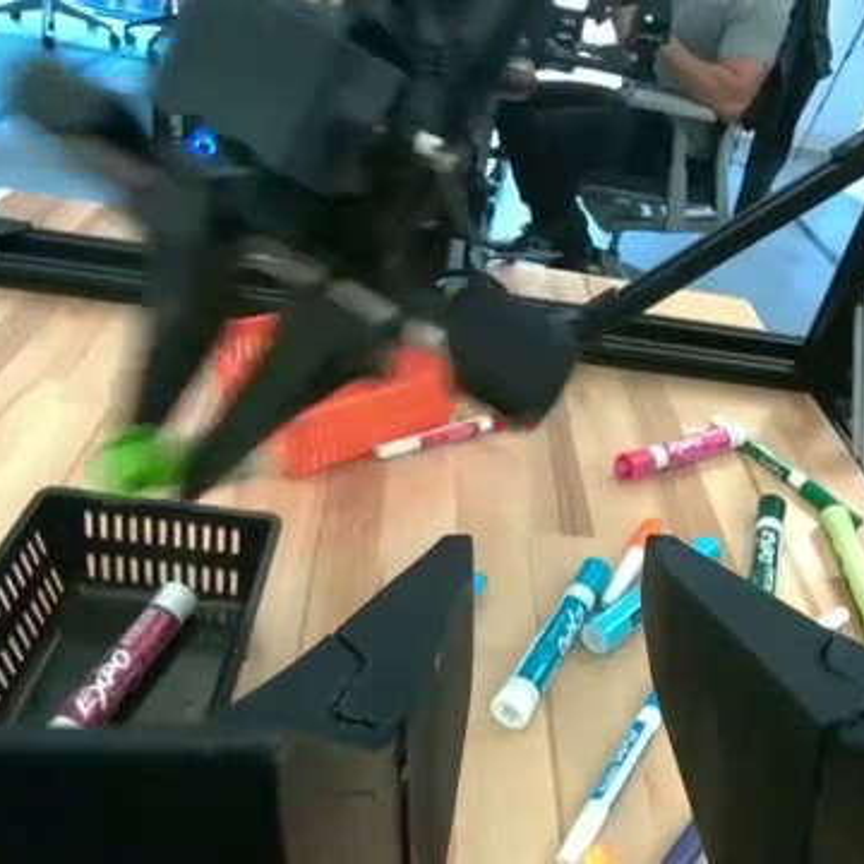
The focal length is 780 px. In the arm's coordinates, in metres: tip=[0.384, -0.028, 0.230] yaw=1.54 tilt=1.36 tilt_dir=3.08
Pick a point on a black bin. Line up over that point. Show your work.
Black bin: pixel (94, 548)
Spot straight below the gripper: below the picture
Error right in the picture ≈ -0.182 m
Error up in the picture ≈ 0.206 m
Picture right, in the arm's axes = (cos(yaw), sin(yaw)) = (cos(1.54), sin(1.54)) = (0.031, 1.000)
Picture up, in the arm's axes = (-sin(yaw), cos(yaw)) = (-1.000, 0.031)
Move = error right × picture right + error up × picture up = -0.182 × (0.031, 1.000) + 0.206 × (-1.000, 0.031) = (-0.212, -0.176) m
New position = tip + move = (0.384, -0.028) + (-0.212, -0.176) = (0.172, -0.204) m
Length of the move = √((-0.212)² + (-0.176)²) = 0.276 m
Already lined up (within 0.02 m)? 0.276 ≥ 0.02, so no
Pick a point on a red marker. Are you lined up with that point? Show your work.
Red marker: pixel (464, 430)
Spot straight below the gripper: below the picture
Error right in the picture ≈ -0.005 m
Error up in the picture ≈ 0.373 m
Picture right, in the arm's axes = (cos(yaw), sin(yaw)) = (cos(1.54), sin(1.54)) = (0.031, 1.000)
Picture up, in the arm's axes = (-sin(yaw), cos(yaw)) = (-1.000, 0.031)
Move = error right × picture right + error up × picture up = -0.005 × (0.031, 1.000) + 0.373 × (-1.000, 0.031) = (-0.373, 0.007) m
New position = tip + move = (0.384, -0.028) + (-0.373, 0.007) = (0.011, -0.021) m
Length of the move = √((-0.373)² + 0.007²) = 0.373 m
Lined up (within 0.02 m)? 0.373 ≥ 0.02, so no
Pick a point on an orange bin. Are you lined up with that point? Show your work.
Orange bin: pixel (382, 409)
Spot straight below the gripper: below the picture
Error right in the picture ≈ -0.058 m
Error up in the picture ≈ 0.339 m
Picture right, in the arm's axes = (cos(yaw), sin(yaw)) = (cos(1.54), sin(1.54)) = (0.031, 1.000)
Picture up, in the arm's axes = (-sin(yaw), cos(yaw)) = (-1.000, 0.031)
Move = error right × picture right + error up × picture up = -0.058 × (0.031, 1.000) + 0.339 × (-1.000, 0.031) = (-0.341, -0.047) m
New position = tip + move = (0.384, -0.028) + (-0.341, -0.047) = (0.043, -0.075) m
Length of the move = √((-0.341)² + (-0.047)²) = 0.344 m
Lined up (within 0.02 m)? 0.344 ≥ 0.02, so no
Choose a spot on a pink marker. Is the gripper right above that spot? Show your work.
Pink marker: pixel (670, 454)
Spot straight below the gripper: below the picture
Error right in the picture ≈ 0.139 m
Error up in the picture ≈ 0.371 m
Picture right, in the arm's axes = (cos(yaw), sin(yaw)) = (cos(1.54), sin(1.54)) = (0.031, 1.000)
Picture up, in the arm's axes = (-sin(yaw), cos(yaw)) = (-1.000, 0.031)
Move = error right × picture right + error up × picture up = 0.139 × (0.031, 1.000) + 0.371 × (-1.000, 0.031) = (-0.367, 0.151) m
New position = tip + move = (0.384, -0.028) + (-0.367, 0.151) = (0.017, 0.123) m
Length of the move = √((-0.367)² + 0.151²) = 0.397 m
Lined up (within 0.02 m)? 0.397 ≥ 0.02, so no
